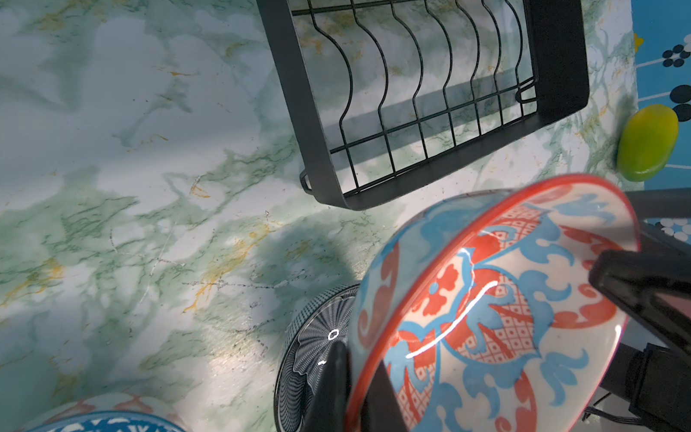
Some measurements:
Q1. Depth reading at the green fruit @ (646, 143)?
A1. 42.1 cm

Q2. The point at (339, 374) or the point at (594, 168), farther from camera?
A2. the point at (594, 168)

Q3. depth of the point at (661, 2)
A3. 43.2 cm

